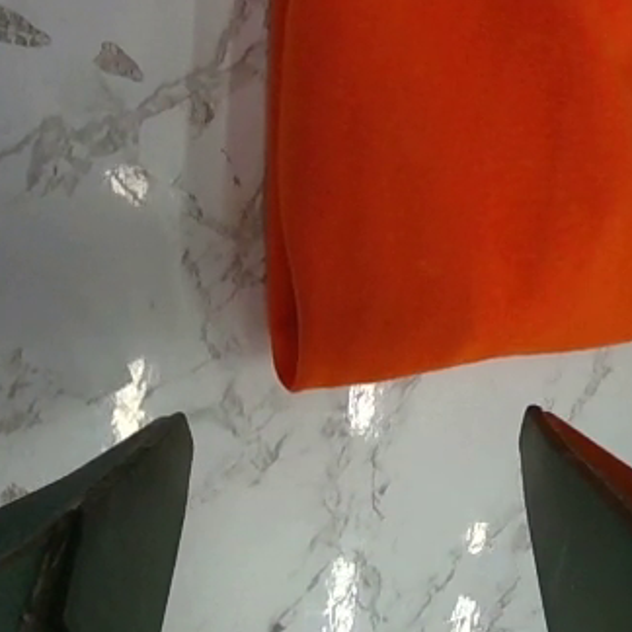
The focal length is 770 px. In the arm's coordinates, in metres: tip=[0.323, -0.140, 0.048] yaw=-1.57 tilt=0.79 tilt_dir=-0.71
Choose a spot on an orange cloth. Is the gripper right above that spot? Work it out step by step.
Orange cloth: pixel (568, 90)
Spot straight below the gripper: (285, 390)
Gap right in the image ≈ 0.059 m
Gap up in the image ≈ 0.063 m
Image right, in the arm's axes = (cos(yaw), sin(yaw)) = (cos(-1.57), sin(-1.57)) = (0.001, -1.000)
Image up, in the arm's axes = (-sin(yaw), cos(yaw)) = (1.000, 0.001)
Move = gap right × image right + gap up × image up = 0.059 × (0.001, -1.000) + 0.063 × (1.000, 0.001) = (0.063, -0.059) m
Target = tip + move = (0.323, -0.140) + (0.063, -0.059) = (0.386, -0.199) m
Length of the move = √(0.063² + (-0.059)²) = 0.086 m
Lined up (within 0.02 m)? 0.086 ≥ 0.02, so no
